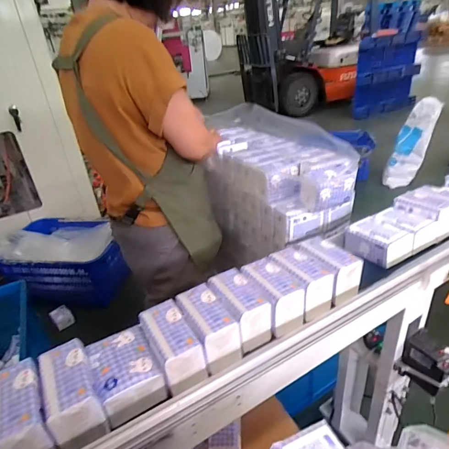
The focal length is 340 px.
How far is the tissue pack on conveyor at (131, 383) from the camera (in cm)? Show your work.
Opposite edges: (108, 336), (142, 413)
Actual span ≈ 13.0 cm
Span in the image = √((142 − 108)² + (413 − 336)²) = 84 px
Depth = focal length × actual span ÷ span in the image = 340 × 13.0 ÷ 84 = 52.6 cm
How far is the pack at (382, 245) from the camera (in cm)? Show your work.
Opposite edges: (349, 225), (410, 256)
Actual span ≈ 15.9 cm
Span in the image = √((410 − 349)² + (256 − 225)²) = 68 px
Depth = focal length × actual span ÷ span in the image = 340 × 15.9 ÷ 68 = 79.5 cm
